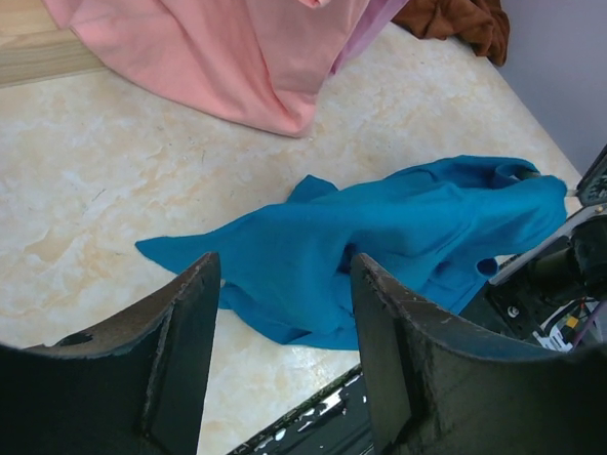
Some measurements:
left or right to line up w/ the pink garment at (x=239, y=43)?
left
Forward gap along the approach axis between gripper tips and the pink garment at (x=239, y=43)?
~39.2 cm
